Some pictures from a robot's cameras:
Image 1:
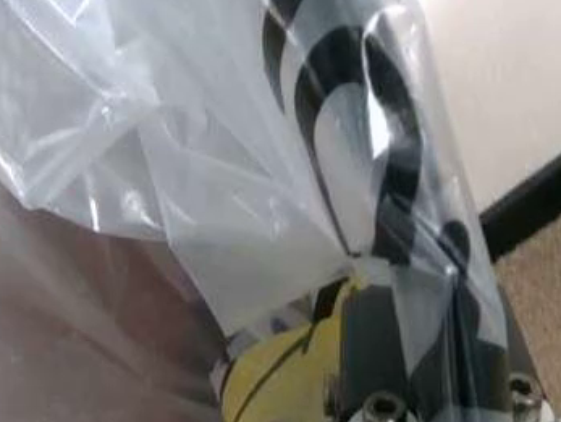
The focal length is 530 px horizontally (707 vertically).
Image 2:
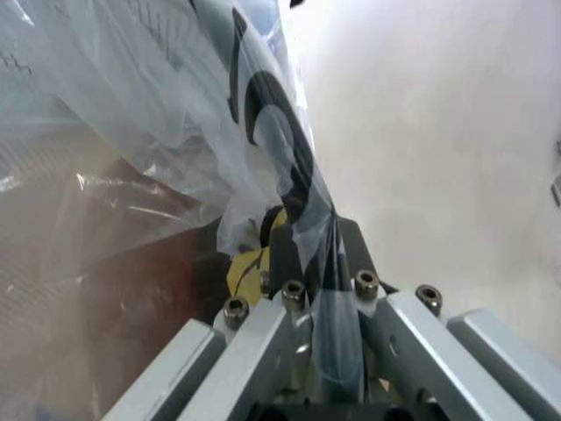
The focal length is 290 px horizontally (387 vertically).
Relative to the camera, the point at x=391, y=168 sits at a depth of 49.3 cm.
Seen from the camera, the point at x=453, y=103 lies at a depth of 39.1 cm.
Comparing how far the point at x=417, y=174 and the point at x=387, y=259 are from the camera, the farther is the point at x=387, y=259.
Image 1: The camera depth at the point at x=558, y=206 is 45.4 cm.
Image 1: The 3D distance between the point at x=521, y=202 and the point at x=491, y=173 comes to 3.9 cm.
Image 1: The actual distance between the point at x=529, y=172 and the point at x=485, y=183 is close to 3.9 cm.
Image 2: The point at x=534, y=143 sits 33.6 cm from the camera.
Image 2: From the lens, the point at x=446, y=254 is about 45.6 cm away.
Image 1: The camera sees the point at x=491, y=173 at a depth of 44.8 cm.
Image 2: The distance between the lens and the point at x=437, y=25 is 38.1 cm.
